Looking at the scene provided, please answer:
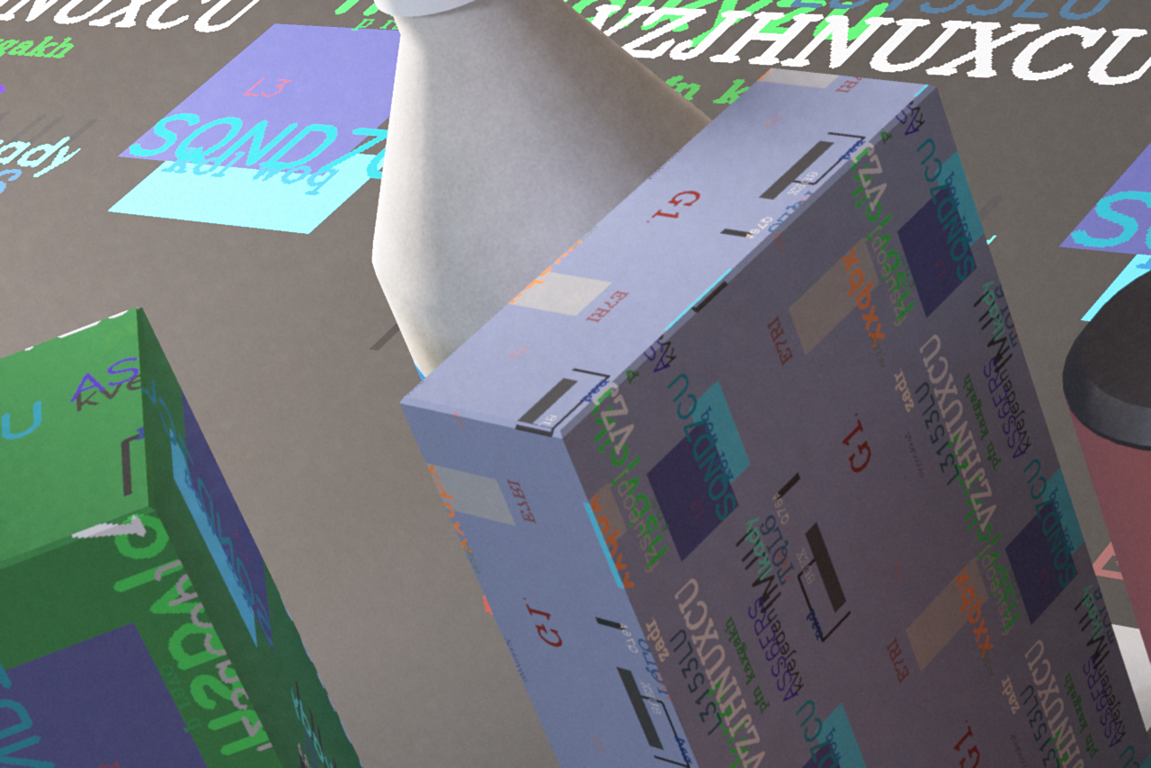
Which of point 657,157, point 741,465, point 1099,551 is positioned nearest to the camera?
point 741,465

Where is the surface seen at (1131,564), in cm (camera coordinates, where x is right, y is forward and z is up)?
(8.7, 54.1, -2.8)

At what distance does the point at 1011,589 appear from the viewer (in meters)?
0.591

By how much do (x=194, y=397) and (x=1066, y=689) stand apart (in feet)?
1.172

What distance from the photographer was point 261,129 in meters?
1.030

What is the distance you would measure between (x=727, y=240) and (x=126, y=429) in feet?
0.328

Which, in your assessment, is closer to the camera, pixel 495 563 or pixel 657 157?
pixel 495 563

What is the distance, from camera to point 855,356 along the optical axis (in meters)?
0.552

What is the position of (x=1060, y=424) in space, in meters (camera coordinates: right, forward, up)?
(0.107, 0.763, -0.009)

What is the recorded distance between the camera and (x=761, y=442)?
1.767ft

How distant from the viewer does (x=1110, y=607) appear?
703 millimetres

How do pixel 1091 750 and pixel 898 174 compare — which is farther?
pixel 1091 750

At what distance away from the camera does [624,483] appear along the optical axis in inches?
20.38

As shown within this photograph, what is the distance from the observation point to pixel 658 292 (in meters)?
0.531

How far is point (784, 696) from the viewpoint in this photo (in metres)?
0.552

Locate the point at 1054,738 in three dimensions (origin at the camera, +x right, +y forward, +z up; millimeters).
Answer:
(84, 606, -62)

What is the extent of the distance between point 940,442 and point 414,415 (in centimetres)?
9.4

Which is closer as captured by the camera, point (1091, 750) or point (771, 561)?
point (771, 561)

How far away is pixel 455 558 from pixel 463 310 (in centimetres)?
20.4

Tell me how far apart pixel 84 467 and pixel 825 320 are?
0.389 feet

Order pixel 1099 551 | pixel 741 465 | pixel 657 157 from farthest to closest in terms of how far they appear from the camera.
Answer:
pixel 1099 551 → pixel 657 157 → pixel 741 465

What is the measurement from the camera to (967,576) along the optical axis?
0.581m

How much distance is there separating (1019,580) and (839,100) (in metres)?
0.091
